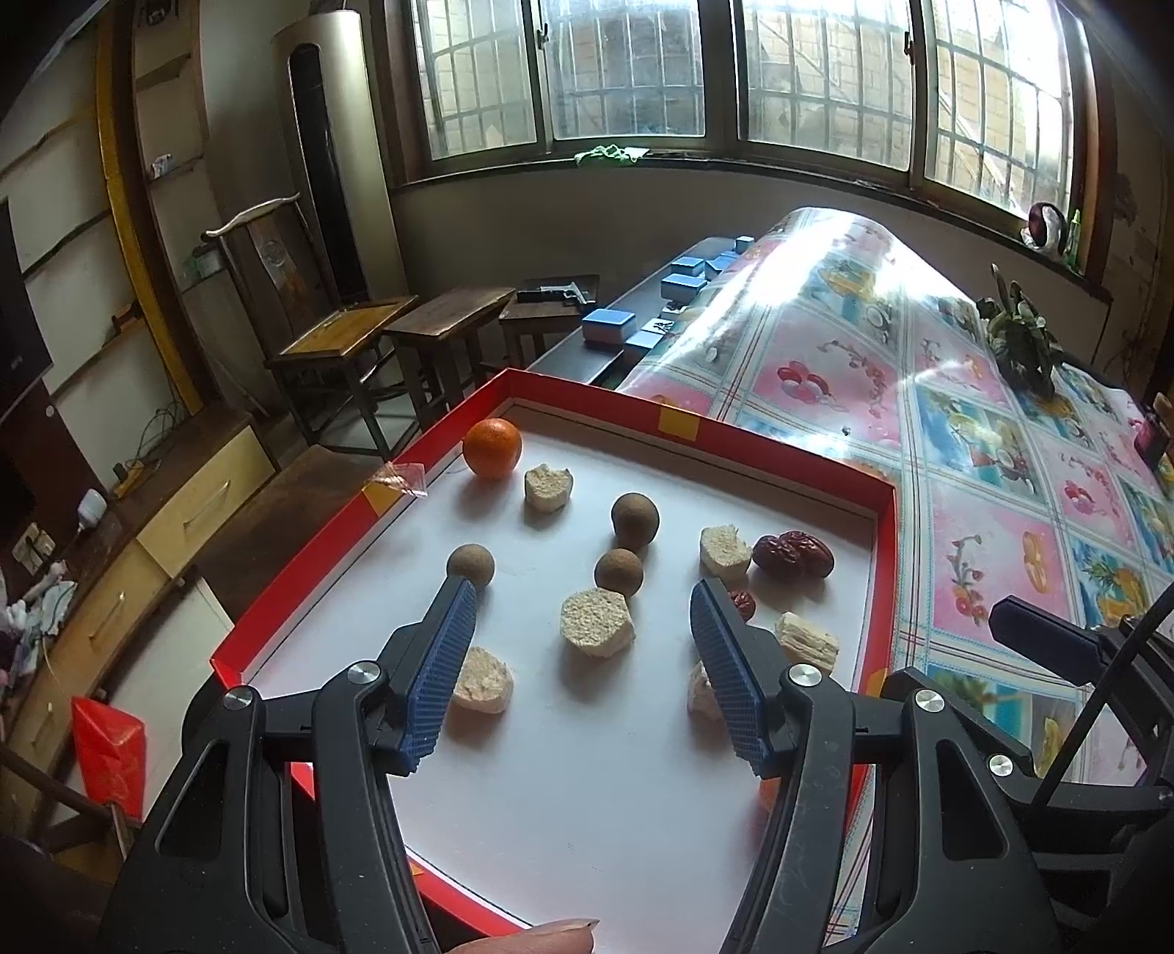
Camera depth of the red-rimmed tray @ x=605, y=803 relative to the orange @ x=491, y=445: closer.
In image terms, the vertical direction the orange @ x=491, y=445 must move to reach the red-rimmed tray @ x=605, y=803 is down.
